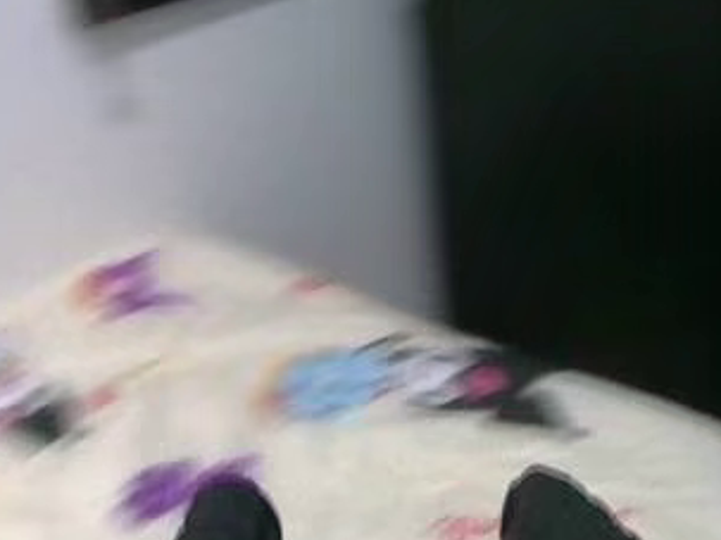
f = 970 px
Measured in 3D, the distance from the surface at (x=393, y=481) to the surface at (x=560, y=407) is 18 cm.
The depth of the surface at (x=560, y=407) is 86 cm.
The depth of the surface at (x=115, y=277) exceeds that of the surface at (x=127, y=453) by 28 cm.
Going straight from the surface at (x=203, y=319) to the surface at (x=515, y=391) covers 35 cm.
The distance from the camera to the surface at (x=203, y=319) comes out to 104 cm.
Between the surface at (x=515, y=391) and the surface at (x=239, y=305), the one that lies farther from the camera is the surface at (x=239, y=305).
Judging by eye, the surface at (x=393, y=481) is 77 cm from the camera.
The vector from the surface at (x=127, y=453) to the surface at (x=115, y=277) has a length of 32 cm.
